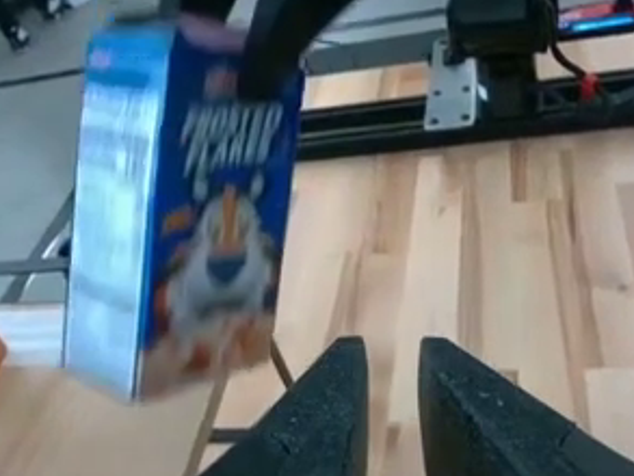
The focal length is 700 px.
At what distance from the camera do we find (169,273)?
241 mm

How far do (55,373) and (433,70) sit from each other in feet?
1.793

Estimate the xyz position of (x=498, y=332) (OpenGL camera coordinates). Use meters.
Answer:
(0.134, -0.069, -0.514)

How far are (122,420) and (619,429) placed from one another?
0.300 metres

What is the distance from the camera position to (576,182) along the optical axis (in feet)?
2.017

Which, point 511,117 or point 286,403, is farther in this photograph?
point 511,117

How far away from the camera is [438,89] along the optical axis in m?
0.745

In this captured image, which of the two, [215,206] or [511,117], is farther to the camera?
[511,117]

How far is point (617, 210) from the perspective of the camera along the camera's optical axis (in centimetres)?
57.6

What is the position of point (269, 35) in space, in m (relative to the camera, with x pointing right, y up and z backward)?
(-0.016, 0.069, -0.241)

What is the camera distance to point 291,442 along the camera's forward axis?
0.071 metres

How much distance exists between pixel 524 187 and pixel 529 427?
0.580m

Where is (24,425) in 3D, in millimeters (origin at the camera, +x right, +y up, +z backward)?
(-150, -96, -360)

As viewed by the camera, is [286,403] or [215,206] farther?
[215,206]

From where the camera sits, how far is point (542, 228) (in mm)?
584

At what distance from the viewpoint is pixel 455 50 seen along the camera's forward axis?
636 millimetres

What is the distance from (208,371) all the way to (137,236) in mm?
61

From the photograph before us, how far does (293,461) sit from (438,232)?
55.6 cm

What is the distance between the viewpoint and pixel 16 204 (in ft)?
8.177

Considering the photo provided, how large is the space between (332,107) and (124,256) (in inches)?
22.24

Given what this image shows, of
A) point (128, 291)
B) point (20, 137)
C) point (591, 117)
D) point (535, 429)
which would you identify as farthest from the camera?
point (20, 137)

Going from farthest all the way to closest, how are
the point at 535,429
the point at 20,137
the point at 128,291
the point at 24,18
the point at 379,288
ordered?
1. the point at 24,18
2. the point at 20,137
3. the point at 379,288
4. the point at 128,291
5. the point at 535,429

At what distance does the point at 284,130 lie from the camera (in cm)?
26.3
